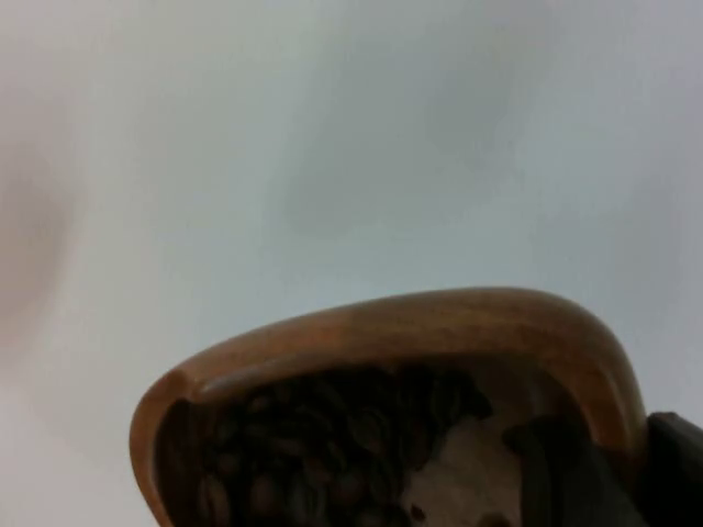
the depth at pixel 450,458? ~130 mm
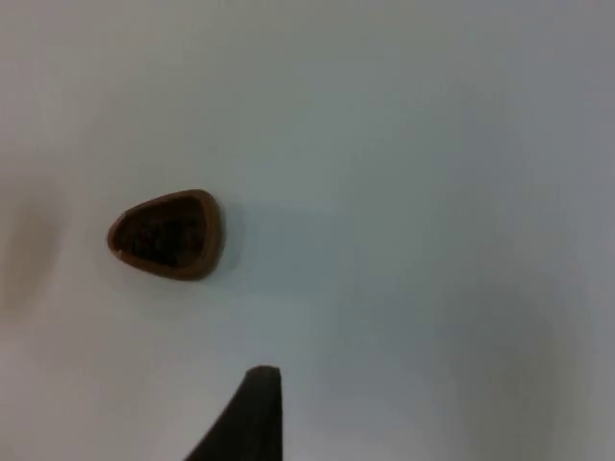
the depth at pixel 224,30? ~547 mm
